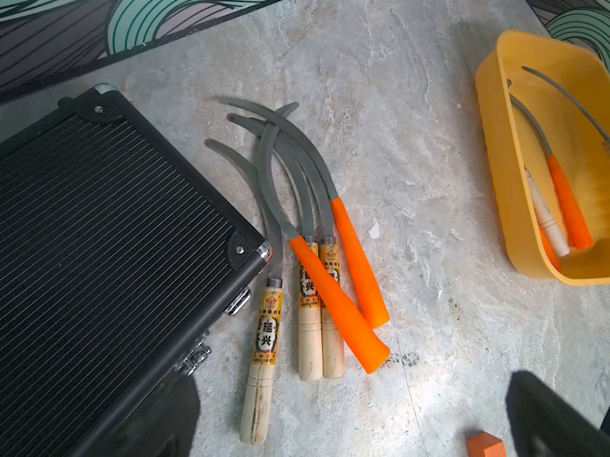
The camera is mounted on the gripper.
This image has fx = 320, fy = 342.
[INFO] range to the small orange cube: 353 mm
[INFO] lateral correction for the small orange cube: right
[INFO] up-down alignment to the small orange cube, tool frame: down by 297 mm
